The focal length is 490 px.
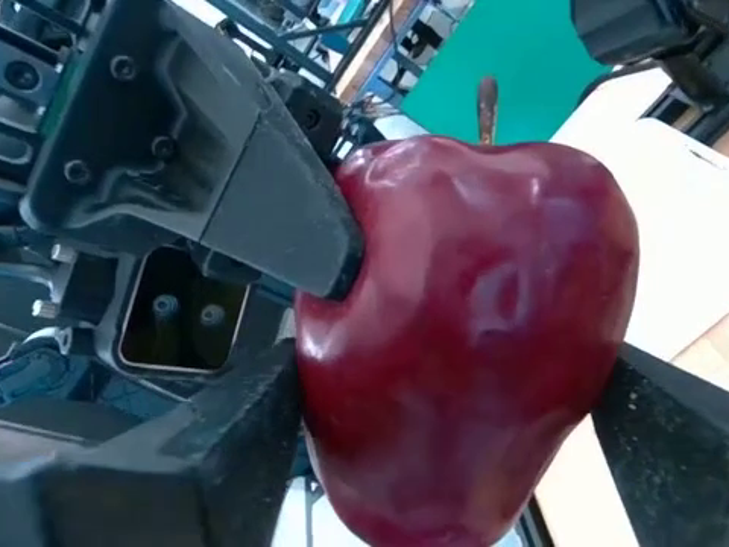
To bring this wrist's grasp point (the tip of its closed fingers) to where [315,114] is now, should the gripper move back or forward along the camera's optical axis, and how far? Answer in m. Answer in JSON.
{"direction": "forward", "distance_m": 0.058}

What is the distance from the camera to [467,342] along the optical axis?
7.6cm

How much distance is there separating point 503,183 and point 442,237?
0.013 metres

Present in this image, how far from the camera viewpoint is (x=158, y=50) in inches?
4.00

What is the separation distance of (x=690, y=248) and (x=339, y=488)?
1.195 feet

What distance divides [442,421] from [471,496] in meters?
0.019

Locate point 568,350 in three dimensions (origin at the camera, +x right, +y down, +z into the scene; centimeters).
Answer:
(3.3, 1.2, 7.8)

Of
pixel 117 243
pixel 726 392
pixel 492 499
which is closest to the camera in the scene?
pixel 726 392

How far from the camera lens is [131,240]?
11.4cm

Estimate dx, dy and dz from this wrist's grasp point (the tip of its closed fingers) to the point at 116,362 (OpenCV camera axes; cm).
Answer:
(-9.7, 1.0, 5.5)

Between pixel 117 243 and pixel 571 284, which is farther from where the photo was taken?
pixel 117 243

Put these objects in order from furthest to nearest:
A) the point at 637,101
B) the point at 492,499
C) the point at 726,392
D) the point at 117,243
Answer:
the point at 637,101, the point at 117,243, the point at 492,499, the point at 726,392

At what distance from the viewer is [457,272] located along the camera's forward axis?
74 mm

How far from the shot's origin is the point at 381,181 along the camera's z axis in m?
0.082

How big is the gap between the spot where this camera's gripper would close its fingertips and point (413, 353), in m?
0.033

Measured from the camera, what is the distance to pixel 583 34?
376 mm

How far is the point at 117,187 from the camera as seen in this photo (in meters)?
0.106

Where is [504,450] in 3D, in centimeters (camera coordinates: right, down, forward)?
(2.5, 3.1, 8.5)

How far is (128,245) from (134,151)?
0.022 m

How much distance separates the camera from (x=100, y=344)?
166mm

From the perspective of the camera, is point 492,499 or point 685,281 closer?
point 492,499

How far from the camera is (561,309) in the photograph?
0.075m

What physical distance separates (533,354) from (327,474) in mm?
47

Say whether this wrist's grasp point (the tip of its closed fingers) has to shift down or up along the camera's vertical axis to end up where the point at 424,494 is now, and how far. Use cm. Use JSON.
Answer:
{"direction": "down", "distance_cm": 2.2}

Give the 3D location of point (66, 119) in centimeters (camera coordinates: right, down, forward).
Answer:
(-5.9, -3.0, 10.0)

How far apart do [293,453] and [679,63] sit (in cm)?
45.3

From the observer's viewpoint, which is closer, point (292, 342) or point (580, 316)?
point (580, 316)
